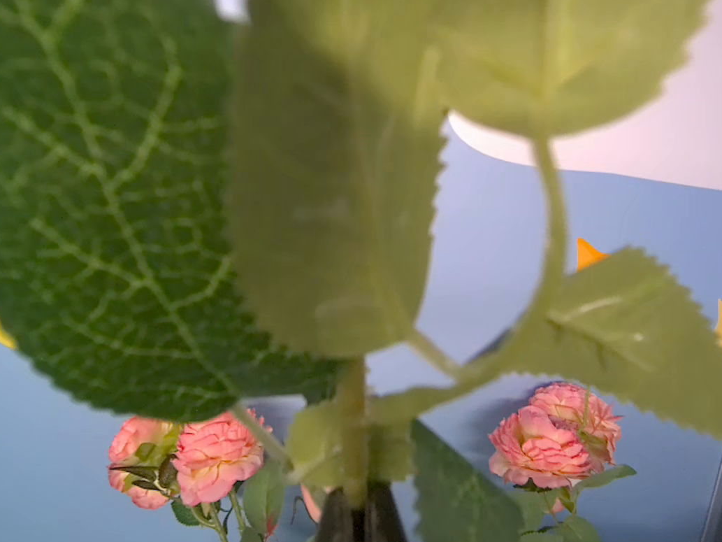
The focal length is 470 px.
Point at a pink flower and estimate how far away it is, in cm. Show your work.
Position in the image: (220, 454)
Edge pixels: (177, 470), (259, 445)
Size in the image = √((259 - 177)² + (470 - 445)²) = 86 px
Real size ≈ 5.9 cm
Depth = focal length · real size / size in the image = 470 · 5.9 / 86 = 32.2 cm
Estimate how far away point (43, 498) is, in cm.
44.6
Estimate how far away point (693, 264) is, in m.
0.430
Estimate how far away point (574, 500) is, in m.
0.379
